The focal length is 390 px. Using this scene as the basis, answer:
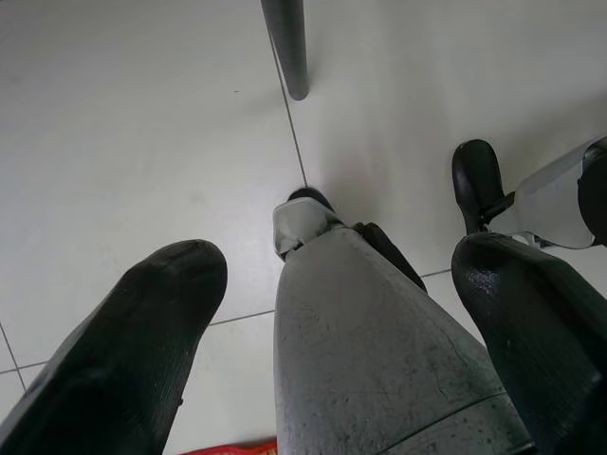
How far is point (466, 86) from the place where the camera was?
1.918 feet

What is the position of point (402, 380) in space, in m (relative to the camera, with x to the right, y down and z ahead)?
(0.026, 0.041, 0.104)

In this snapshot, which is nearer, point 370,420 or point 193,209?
point 370,420

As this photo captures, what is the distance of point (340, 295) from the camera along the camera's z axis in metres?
0.156

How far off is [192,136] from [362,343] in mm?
553

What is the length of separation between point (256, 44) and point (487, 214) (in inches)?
16.54

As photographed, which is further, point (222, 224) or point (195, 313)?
point (222, 224)

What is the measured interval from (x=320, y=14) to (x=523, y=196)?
1.209ft

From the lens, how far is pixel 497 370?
0.282 ft

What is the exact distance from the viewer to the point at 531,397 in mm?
73

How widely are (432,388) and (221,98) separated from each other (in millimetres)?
568

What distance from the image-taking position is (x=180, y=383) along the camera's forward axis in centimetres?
8.1

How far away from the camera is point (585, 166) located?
0.309 m

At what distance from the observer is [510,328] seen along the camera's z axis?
78mm

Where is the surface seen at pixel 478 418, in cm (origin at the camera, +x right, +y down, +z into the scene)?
(4.0, 4.4, 8.8)

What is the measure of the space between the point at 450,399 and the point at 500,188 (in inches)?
21.21

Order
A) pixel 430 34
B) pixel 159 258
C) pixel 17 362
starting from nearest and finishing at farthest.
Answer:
pixel 159 258
pixel 430 34
pixel 17 362

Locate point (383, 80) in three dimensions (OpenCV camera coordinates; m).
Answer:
(0.115, -0.219, 0.577)

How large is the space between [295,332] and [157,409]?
0.240 ft

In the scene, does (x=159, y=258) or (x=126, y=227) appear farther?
(x=126, y=227)

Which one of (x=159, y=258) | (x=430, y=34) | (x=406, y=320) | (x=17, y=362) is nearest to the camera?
(x=159, y=258)

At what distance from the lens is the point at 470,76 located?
22.86 inches

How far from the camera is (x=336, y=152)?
60.7cm
